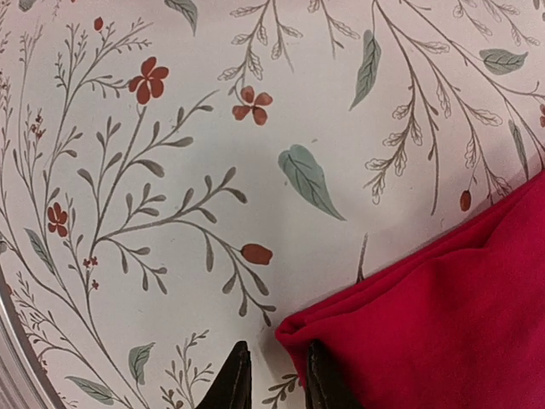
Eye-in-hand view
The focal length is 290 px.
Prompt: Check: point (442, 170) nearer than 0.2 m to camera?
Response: yes

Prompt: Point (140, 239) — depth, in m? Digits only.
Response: 0.108

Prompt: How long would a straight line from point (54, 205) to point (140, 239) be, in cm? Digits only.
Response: 5.2

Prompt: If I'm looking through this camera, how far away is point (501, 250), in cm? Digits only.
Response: 7.5

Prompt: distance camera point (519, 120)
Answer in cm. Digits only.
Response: 9.4

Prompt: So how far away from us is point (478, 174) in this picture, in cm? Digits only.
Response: 9.7

